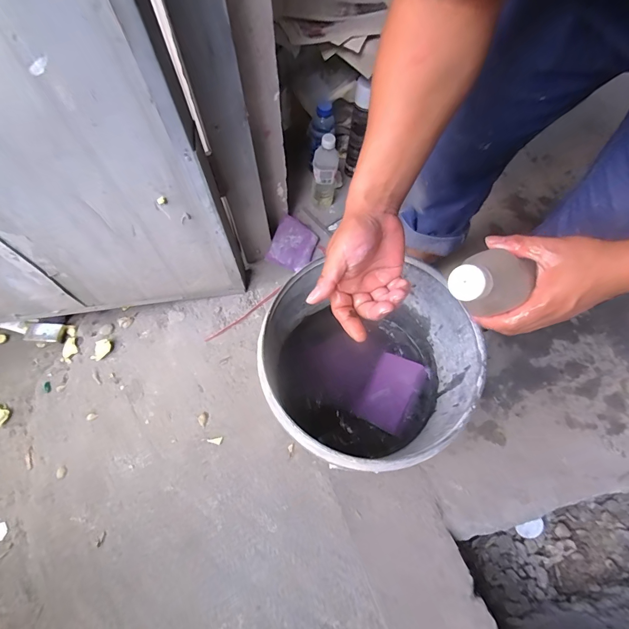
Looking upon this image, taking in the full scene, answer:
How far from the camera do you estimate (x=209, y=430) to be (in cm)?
82.9

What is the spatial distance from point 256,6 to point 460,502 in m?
0.949

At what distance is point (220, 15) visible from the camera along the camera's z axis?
516 millimetres

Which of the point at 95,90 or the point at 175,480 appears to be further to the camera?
the point at 175,480

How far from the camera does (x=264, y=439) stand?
0.798 m

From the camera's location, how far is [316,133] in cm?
101.3

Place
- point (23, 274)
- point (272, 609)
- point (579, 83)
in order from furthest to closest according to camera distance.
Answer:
1. point (23, 274)
2. point (272, 609)
3. point (579, 83)

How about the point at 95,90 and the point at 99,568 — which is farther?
the point at 99,568

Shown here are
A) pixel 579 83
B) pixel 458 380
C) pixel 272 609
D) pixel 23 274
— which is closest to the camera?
pixel 579 83

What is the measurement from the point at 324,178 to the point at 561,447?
2.766ft

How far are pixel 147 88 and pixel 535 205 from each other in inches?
43.38

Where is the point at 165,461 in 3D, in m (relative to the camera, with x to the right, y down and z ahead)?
(-0.338, 0.334, 0.818)

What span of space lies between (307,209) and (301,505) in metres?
0.769

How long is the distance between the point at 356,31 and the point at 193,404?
90.6cm

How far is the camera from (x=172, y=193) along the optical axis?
0.619m

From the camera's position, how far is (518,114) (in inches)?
17.85

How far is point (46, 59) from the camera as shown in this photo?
1.356ft

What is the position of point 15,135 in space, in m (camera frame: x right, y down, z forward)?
(-0.402, -0.240, 0.483)

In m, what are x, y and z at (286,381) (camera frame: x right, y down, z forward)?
(-0.054, 0.129, 0.694)

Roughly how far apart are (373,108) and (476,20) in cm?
10.6

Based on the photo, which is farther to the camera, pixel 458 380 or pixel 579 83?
pixel 458 380

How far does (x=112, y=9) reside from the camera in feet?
1.255

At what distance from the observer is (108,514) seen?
80.4 centimetres
